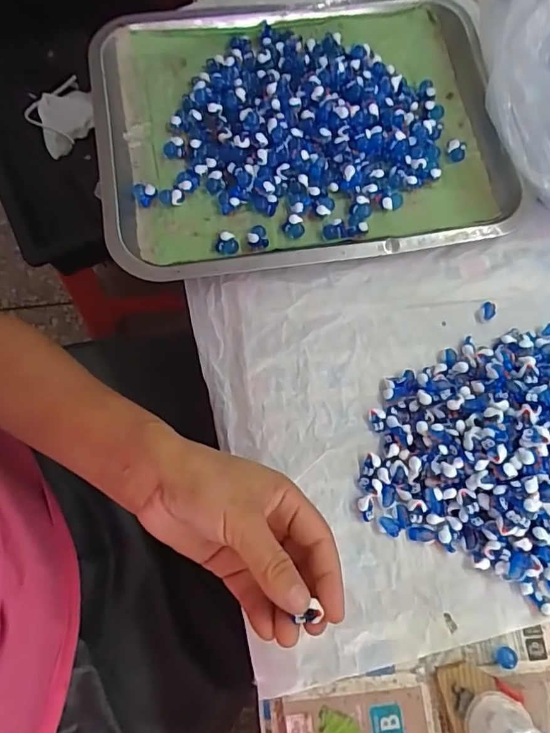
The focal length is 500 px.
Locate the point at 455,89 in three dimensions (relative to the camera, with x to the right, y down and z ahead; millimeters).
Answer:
(168, -258, 461)

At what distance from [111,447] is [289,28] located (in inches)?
16.70

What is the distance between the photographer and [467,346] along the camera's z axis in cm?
38.9

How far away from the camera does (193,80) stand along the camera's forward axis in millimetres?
451

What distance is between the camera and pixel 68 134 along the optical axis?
738 millimetres

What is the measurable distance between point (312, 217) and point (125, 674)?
0.416 m

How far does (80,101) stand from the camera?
29.67 inches

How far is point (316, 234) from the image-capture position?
1.358ft

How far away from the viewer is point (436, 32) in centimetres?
48.0

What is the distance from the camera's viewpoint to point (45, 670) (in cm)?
36.4

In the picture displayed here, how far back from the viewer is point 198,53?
455mm

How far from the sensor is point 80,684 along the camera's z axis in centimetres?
40.1

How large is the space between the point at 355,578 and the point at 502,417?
0.150 m

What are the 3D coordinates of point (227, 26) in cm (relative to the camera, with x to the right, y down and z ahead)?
(-4.6, -32.9, 47.5)

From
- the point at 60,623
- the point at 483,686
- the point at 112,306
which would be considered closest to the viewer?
the point at 483,686

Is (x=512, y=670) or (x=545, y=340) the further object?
(x=545, y=340)

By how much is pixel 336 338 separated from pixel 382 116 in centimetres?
20.6

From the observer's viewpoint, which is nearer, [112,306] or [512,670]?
[512,670]

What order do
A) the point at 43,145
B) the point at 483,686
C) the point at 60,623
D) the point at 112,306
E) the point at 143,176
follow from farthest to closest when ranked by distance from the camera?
the point at 112,306, the point at 43,145, the point at 143,176, the point at 60,623, the point at 483,686

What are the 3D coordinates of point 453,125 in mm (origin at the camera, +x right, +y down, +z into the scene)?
(163, -220, 452)

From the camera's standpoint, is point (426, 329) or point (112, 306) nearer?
point (426, 329)

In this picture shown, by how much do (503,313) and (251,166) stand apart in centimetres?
24.0

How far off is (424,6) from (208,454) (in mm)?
476
